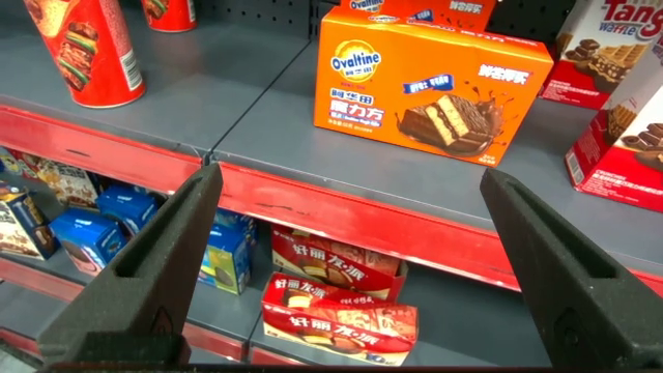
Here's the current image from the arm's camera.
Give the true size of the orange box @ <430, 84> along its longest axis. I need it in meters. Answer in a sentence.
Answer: The true length of the orange box @ <430, 84>, not its pixel size, is 0.18 m.
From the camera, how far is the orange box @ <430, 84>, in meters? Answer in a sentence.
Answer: From where the picture was taken, the orange box @ <430, 84> is about 0.28 m away.
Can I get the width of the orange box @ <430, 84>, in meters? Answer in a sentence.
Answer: The physical width of the orange box @ <430, 84> comes out to 0.11 m.
